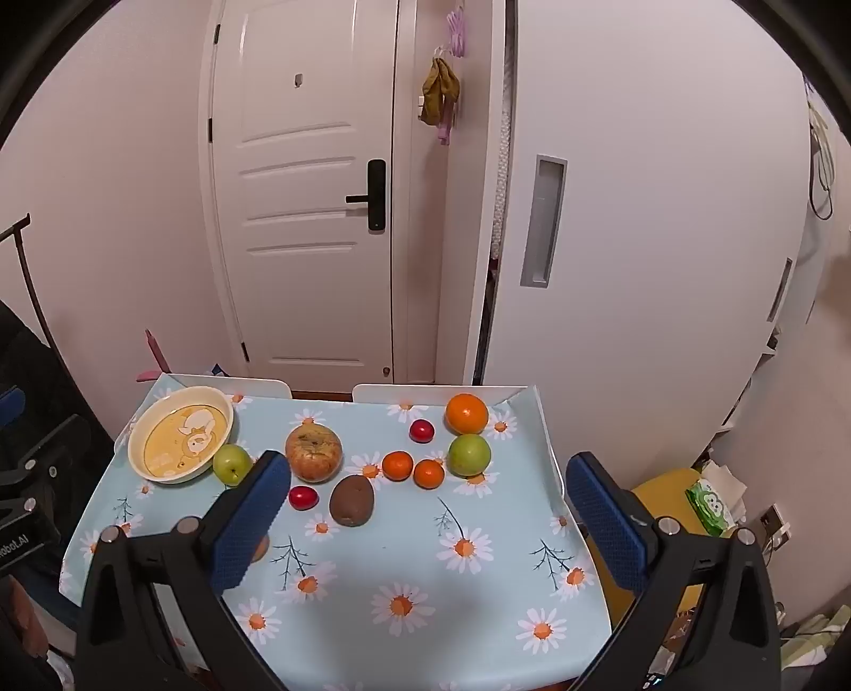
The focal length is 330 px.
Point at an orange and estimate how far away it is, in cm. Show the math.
Location: (465, 411)
Edge pixels: (445, 414), (488, 414)
Size in the image = 488 − 445 = 43 px
Real size ≈ 5.9 cm
Distance from the camera = focal length × real size ÷ size in the image = 330 × 5.9 ÷ 43 = 45.3 cm
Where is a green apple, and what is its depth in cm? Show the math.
Location: (468, 456)
Edge pixels: (447, 455), (491, 455)
Size in the image = 491 − 447 = 44 px
Real size ≈ 5.3 cm
Distance from the camera = focal length × real size ÷ size in the image = 330 × 5.3 ÷ 44 = 39.8 cm
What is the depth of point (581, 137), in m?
0.332
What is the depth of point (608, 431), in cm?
68.0
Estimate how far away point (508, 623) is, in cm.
23.5
